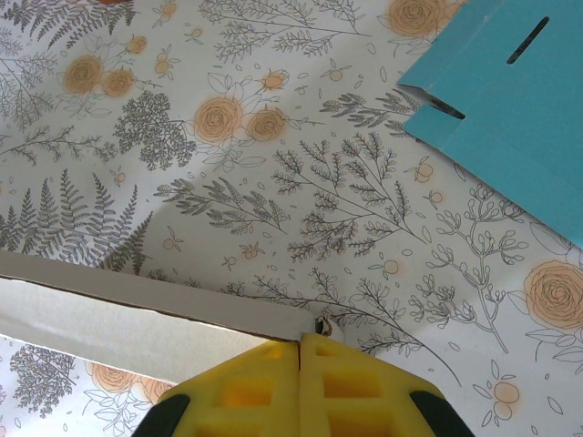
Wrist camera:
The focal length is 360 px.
* **the teal cardboard sheet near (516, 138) horizontal side vs hand:** Right
* **jaw tips to the teal cardboard sheet forward along the approach axis:** 5.7 inches
* **gripper-frame up/down to the teal cardboard sheet:** Up: 1.0 inches
